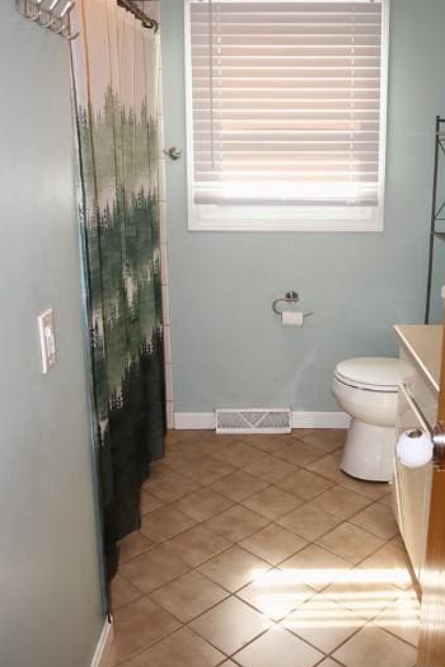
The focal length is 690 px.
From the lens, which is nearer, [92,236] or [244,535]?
[92,236]

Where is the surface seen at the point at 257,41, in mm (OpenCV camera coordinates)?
(166, -1392, 3210)

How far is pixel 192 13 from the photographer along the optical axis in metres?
3.21

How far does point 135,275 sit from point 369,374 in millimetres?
1090

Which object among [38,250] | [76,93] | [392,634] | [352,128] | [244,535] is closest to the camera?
[38,250]

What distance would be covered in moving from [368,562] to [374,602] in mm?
221

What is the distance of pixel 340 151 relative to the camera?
332 cm

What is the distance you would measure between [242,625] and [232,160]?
208 cm

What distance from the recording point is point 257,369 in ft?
11.9

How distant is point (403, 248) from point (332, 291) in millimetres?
419

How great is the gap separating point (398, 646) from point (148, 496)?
4.16 ft

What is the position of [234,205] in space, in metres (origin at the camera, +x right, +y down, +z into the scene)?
(0.06, -0.64, 3.43)

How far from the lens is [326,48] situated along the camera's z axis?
10.5 ft

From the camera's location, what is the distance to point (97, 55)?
212 centimetres

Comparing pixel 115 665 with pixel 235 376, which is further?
pixel 235 376

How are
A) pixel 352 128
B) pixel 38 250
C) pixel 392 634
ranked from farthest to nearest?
pixel 352 128 → pixel 392 634 → pixel 38 250

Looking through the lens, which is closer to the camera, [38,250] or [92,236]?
[38,250]

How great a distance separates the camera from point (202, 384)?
365cm

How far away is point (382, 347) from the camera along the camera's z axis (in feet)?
11.7

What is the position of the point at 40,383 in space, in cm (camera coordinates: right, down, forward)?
(-39, 11, 152)

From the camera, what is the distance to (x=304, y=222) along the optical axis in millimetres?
3415

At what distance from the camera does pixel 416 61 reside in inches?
127

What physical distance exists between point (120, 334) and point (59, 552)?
0.91m
